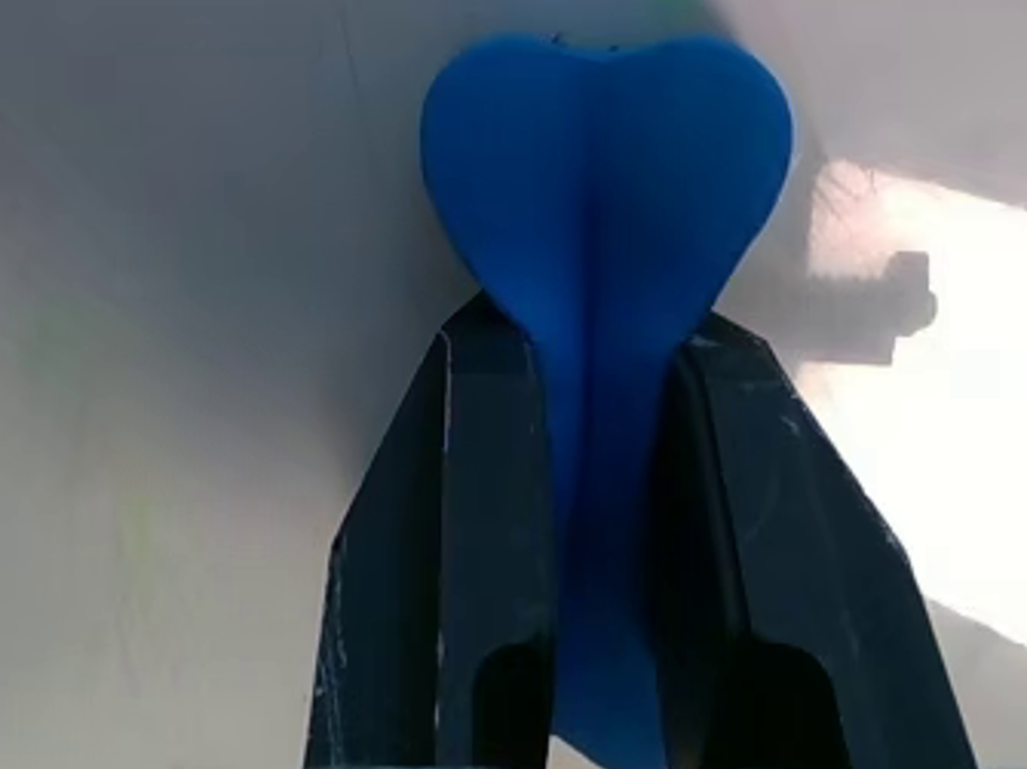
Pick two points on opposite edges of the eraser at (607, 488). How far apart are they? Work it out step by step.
Actual size ≈ 6.6 cm
Endpoints: (607, 50), (607, 767)
Size in the image = 767 - 50 = 717 px
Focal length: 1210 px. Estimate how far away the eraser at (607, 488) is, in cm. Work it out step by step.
Depth = focal length · actual size / size in the image = 1210 · 6.6 / 717 = 11.1 cm
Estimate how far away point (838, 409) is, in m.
0.137
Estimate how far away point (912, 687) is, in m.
0.075
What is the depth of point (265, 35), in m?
0.121
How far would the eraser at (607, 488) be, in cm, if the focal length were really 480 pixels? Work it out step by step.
Depth = focal length · actual size / size in the image = 480 · 6.6 / 717 = 4.4 cm
